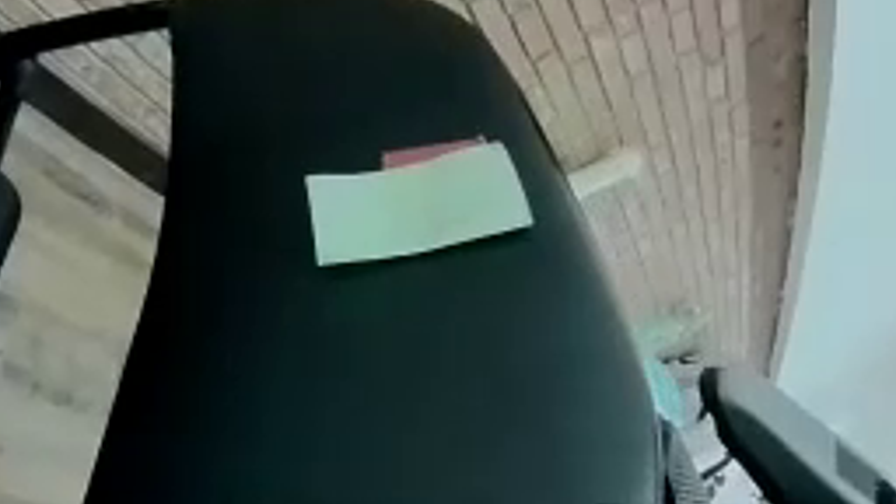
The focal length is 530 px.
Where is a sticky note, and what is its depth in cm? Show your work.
Location: (467, 194)
Endpoints: (314, 224), (520, 186)
Size in pixels = √((520 - 314)² + (224 - 186)²) = 209 px
Real size ≈ 7.4 cm
Distance from the camera = focal length · real size / size in pixels = 530 · 7.4 / 209 = 18.8 cm
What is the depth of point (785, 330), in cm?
219.4
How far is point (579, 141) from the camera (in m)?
1.179
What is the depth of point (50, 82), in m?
0.779
